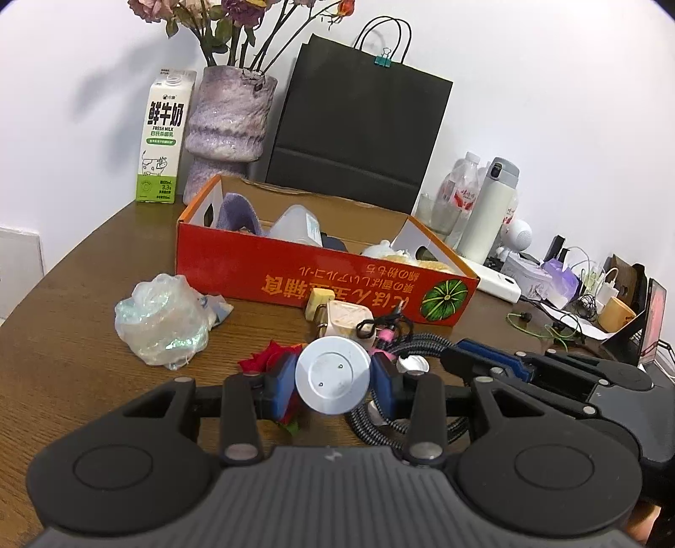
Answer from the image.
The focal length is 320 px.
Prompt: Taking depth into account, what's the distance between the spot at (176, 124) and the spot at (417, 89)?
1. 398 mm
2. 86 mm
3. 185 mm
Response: 1

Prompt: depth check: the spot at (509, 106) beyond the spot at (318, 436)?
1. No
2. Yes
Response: 2

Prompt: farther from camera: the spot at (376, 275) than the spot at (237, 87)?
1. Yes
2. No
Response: 2

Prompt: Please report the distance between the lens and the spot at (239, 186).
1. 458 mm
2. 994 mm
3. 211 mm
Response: 1

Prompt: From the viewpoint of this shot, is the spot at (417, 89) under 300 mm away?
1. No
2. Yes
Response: 1

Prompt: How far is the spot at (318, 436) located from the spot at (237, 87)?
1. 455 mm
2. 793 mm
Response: 1

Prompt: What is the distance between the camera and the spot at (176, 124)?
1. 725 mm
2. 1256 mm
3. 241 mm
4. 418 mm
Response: 4

